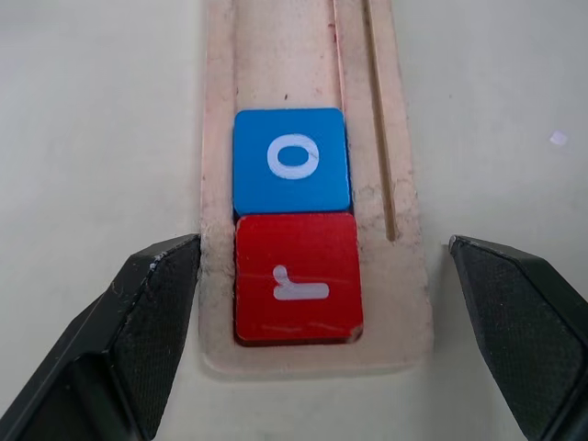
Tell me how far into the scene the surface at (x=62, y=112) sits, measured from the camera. Estimated at 11 centimetres.
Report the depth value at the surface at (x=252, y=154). Around 10 centimetres.
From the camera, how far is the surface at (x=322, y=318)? Estimated at 9 centimetres.
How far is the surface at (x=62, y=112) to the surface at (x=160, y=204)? That's roughly 4 centimetres.
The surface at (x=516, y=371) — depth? It's 7 centimetres away.
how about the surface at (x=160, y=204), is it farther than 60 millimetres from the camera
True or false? true
